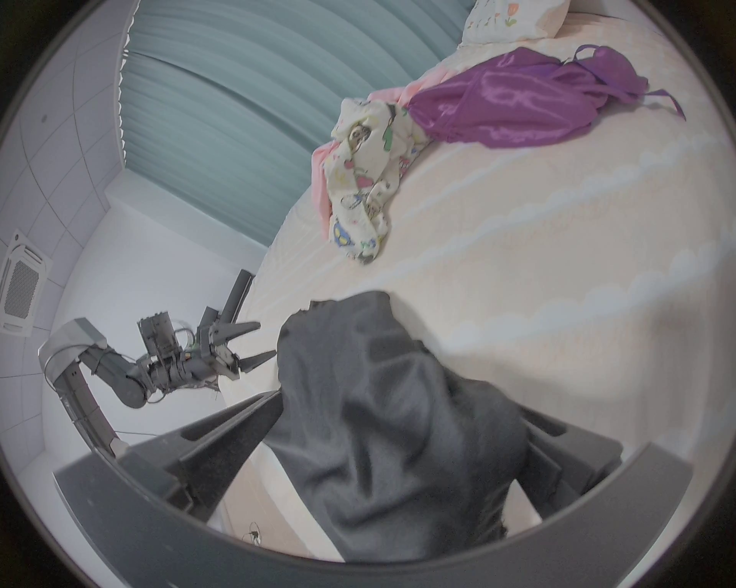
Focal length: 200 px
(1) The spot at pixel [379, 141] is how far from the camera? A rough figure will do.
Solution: Roughly 224 millimeters
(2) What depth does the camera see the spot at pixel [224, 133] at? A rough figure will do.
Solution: Roughly 1183 millimeters
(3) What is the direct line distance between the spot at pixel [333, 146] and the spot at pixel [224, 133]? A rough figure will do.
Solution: Roughly 1892 millimeters
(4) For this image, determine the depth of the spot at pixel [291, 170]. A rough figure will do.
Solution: Roughly 1547 millimeters
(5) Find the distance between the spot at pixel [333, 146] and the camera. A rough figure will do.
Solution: Roughly 280 millimeters
